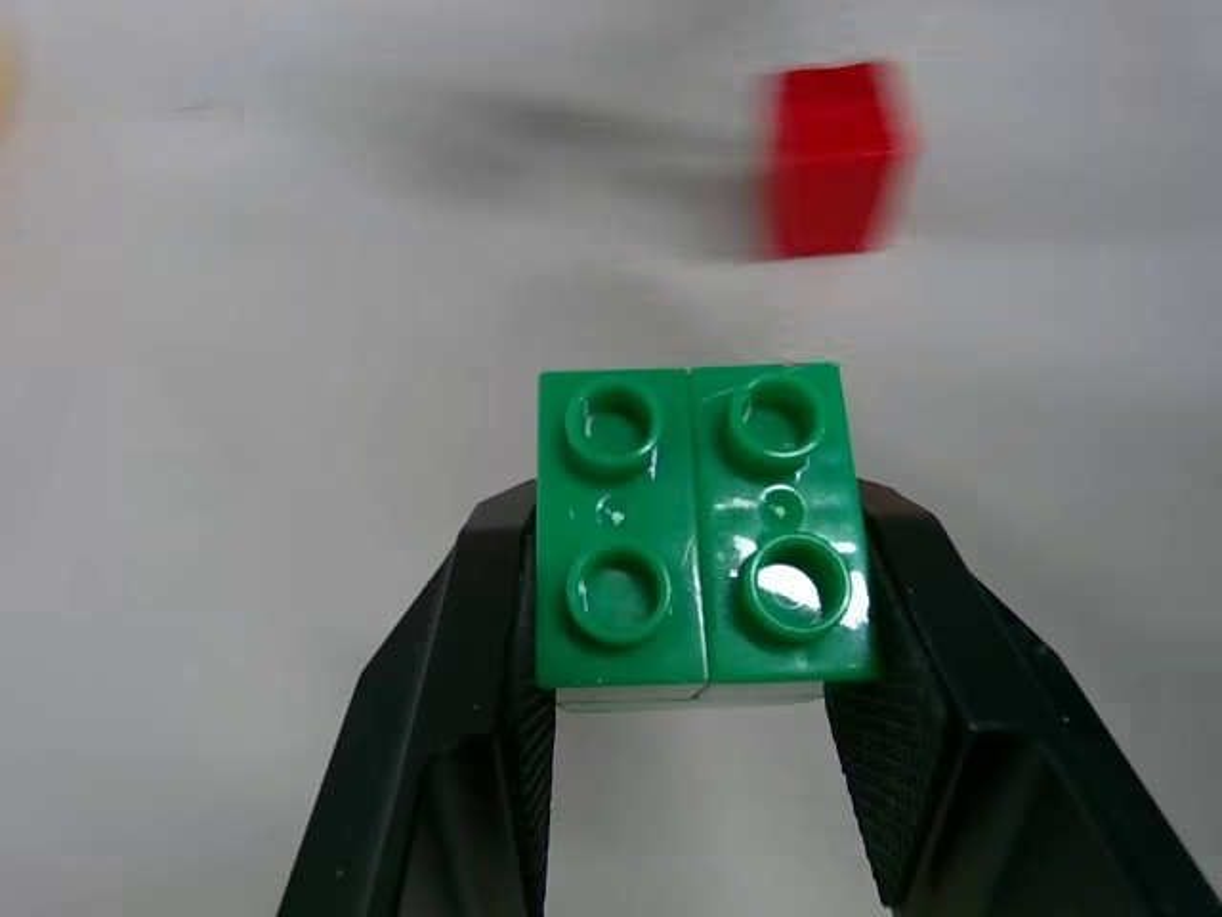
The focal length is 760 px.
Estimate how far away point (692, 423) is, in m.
0.078
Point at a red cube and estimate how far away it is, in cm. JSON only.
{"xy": [842, 148], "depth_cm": 17.3}
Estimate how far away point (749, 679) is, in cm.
6.9
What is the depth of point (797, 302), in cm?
20.1
